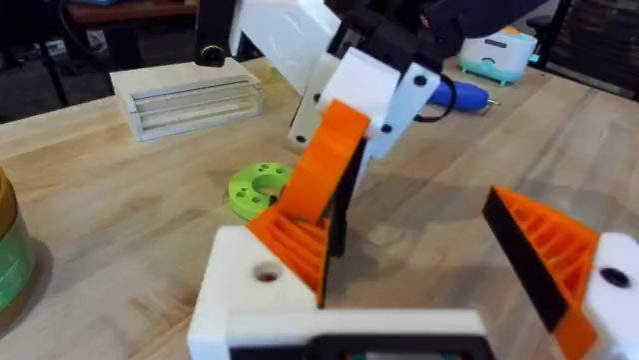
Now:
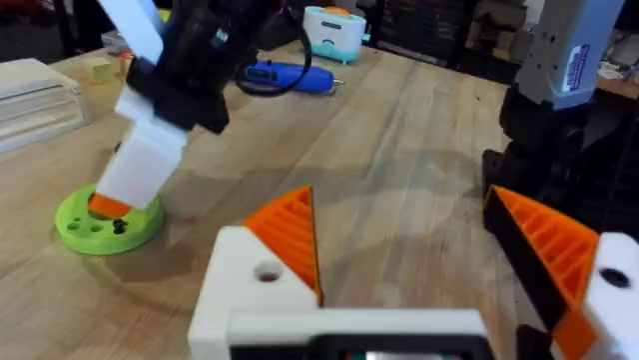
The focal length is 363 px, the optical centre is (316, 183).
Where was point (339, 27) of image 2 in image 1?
[504, 46]
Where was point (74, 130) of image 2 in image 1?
[249, 118]
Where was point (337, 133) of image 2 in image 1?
[482, 155]
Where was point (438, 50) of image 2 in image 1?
[626, 78]
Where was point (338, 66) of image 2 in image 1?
[496, 86]
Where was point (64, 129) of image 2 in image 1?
[242, 116]
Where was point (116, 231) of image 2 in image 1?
[270, 205]
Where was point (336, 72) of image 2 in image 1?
[493, 92]
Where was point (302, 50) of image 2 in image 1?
[457, 67]
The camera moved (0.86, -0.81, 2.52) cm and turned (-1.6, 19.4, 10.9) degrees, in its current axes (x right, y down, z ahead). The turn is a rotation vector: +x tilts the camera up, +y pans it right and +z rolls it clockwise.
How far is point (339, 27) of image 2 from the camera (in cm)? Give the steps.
In image 1: (504, 46)
Lens distortion: small
Without the rotation = (504, 46) rotated by (1.6, -19.4, -10.9) degrees = (342, 28)
Disparity in x = 342 − 339 = 3 px, too small to triangulate
Depth by eye ≈ 75.9 cm
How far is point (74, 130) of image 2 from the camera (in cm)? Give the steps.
In image 1: (249, 118)
Lens distortion: small
Without the rotation = (249, 118) rotated by (1.6, -19.4, -10.9) degrees = (93, 126)
Disparity in x = 93 − 74 = 19 px
Pixels from centre = 93 − 316 = -223 px
Depth = (focal length × move right − pixels from centre × move ahead) ÷ disparity = (363 × 0.86 − (-223) × 2.52) ÷ 19 = (312.18 − (-561.96)) ÷ 19 = 874.14 ÷ 19 = 46.0 cm
